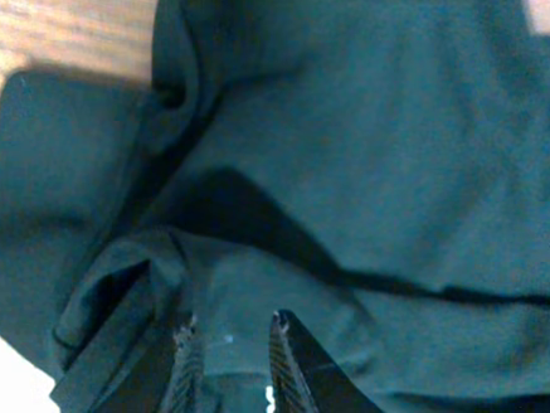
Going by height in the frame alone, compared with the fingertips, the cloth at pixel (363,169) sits higher.
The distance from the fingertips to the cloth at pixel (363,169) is 17 centimeters.
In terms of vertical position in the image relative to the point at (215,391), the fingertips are further up.
